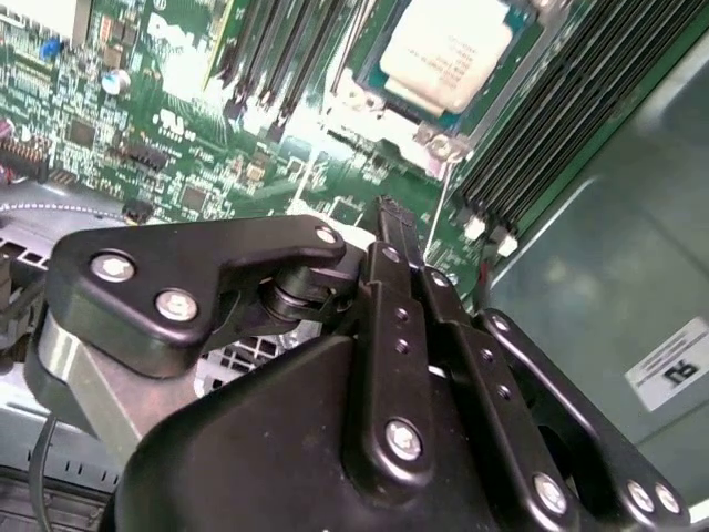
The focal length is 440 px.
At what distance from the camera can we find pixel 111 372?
67 mm

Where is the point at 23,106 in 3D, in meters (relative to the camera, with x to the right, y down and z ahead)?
(-0.155, -0.074, 0.204)

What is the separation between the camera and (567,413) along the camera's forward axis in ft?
0.328

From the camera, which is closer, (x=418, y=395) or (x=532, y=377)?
(x=418, y=395)

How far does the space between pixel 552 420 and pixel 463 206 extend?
0.126m

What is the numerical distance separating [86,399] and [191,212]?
0.178m

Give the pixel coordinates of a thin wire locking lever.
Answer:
(438, 212)

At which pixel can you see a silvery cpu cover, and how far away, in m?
[368,90], 0.190 m

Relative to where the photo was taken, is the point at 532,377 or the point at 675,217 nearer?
the point at 532,377

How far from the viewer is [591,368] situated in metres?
0.165

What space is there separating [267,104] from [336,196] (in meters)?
0.057

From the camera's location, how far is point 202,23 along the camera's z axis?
18.2 centimetres

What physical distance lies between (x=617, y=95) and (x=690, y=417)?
0.136 meters

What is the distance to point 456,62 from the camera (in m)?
0.180

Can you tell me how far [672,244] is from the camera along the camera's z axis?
0.156m

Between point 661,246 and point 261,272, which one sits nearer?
point 261,272

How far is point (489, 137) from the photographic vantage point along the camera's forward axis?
0.674 feet

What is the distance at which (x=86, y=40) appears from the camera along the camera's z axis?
187mm

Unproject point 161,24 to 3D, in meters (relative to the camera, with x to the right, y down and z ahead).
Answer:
(-0.081, -0.101, 0.183)
